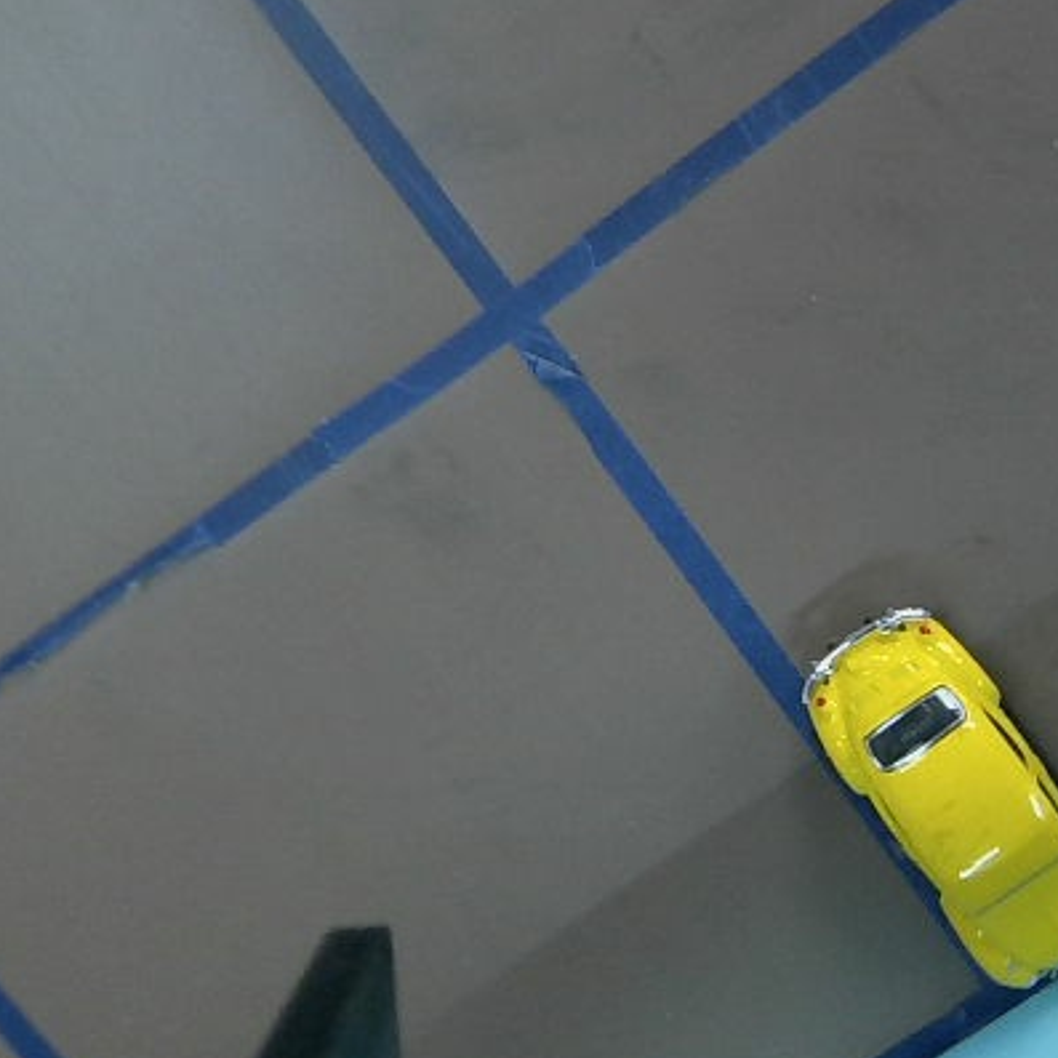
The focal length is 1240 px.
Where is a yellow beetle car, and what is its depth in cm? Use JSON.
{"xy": [918, 734], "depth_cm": 31.2}
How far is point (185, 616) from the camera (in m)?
0.34
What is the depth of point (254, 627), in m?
0.34
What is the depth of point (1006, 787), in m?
0.31
